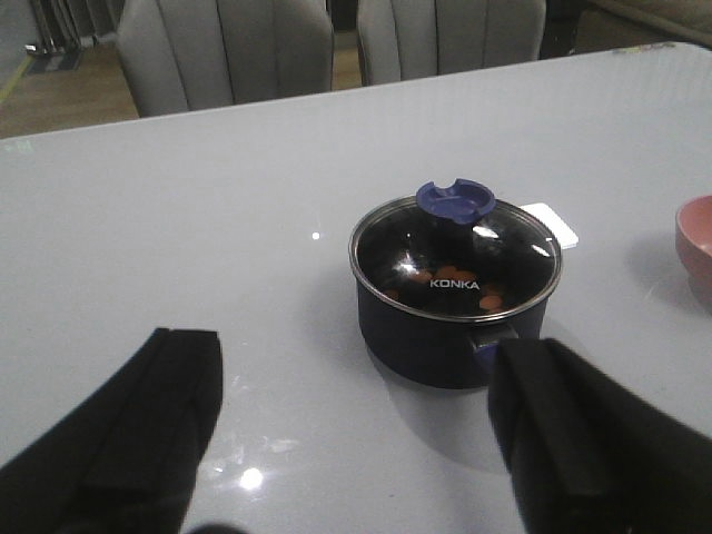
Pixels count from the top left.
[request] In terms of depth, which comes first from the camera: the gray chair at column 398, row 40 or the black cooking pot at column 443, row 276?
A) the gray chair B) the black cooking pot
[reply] B
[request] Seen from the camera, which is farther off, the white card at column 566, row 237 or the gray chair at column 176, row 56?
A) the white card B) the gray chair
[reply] B
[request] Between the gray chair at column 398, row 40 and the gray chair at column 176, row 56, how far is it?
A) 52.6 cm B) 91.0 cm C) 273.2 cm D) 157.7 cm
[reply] A
